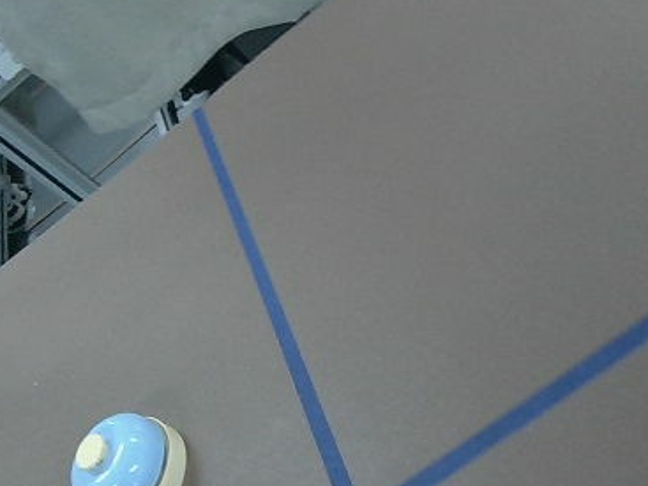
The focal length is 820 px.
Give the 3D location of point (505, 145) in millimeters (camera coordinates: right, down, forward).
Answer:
(104, -55, 468)

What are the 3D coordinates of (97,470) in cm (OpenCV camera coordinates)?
(-12.3, 12.4, 45.0)

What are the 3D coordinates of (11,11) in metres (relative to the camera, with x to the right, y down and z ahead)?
(-0.433, -0.320, 1.110)

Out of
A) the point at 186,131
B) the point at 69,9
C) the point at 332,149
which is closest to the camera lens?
the point at 332,149

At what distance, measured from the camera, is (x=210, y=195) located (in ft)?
1.997

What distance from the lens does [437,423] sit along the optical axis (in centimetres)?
39.6

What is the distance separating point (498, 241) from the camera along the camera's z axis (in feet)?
1.423

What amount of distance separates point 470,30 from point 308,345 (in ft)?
0.777

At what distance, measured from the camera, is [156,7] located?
118.9 centimetres

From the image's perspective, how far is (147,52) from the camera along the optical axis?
4.003 feet

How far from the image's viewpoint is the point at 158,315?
56.6 cm

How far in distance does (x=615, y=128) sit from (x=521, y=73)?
0.270 ft

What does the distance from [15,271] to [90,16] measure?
0.570 meters

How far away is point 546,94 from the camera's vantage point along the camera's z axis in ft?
1.547

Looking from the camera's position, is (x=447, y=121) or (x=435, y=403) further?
(x=447, y=121)

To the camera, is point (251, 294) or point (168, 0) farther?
point (168, 0)

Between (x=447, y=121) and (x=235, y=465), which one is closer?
(x=235, y=465)

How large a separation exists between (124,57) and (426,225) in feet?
2.830

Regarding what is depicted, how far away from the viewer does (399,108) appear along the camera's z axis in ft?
1.770

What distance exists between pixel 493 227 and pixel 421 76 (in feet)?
0.488

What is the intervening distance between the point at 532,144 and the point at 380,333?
5.31 inches

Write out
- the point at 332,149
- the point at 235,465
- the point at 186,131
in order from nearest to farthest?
the point at 235,465
the point at 332,149
the point at 186,131

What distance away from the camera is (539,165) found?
445 mm
